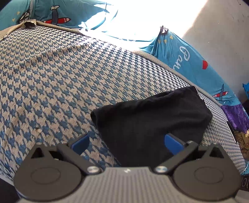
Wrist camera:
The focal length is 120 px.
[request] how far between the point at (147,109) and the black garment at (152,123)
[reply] 3.5 centimeters.
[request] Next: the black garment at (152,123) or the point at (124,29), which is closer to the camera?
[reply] The black garment at (152,123).
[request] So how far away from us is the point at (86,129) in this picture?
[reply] 18.0 centimeters.
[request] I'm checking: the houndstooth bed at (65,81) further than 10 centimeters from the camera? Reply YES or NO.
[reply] YES.
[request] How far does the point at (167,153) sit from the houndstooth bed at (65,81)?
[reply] 26.2 centimeters.
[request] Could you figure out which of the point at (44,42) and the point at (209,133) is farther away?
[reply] The point at (209,133).
